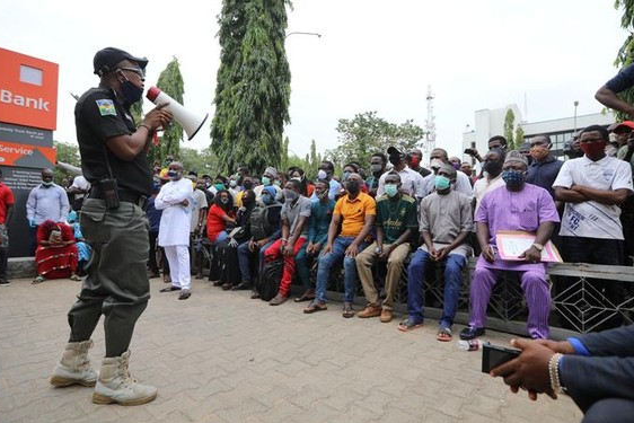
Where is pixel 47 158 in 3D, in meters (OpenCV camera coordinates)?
(-6.28, -1.24, 8.48)

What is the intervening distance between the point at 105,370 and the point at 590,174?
4.71m

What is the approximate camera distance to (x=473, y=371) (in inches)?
118

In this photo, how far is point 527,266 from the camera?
3.68 meters

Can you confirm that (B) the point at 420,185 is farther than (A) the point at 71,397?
Yes

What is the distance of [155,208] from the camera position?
6.89 metres

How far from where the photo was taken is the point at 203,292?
6139mm

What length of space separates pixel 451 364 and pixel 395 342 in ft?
2.20

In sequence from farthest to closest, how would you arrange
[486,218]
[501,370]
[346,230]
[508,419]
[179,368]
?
[346,230] → [486,218] → [179,368] → [508,419] → [501,370]

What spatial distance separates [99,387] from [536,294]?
369 centimetres

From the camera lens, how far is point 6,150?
7.89m

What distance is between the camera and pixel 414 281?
14.2ft

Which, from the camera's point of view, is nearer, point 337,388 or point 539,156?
point 337,388

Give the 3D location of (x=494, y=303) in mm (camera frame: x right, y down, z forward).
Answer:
(2043, 1062, 4275)

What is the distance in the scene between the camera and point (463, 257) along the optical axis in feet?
13.8

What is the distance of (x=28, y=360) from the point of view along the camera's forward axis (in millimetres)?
3158

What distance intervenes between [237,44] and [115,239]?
14676 mm

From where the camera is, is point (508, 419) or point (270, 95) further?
point (270, 95)

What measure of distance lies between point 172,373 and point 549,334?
3.58 meters

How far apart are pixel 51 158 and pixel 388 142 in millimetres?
24411

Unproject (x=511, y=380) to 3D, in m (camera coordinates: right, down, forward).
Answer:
(0.75, 0.66, 1.45)

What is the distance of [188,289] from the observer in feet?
18.9

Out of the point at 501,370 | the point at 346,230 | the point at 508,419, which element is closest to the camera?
the point at 501,370
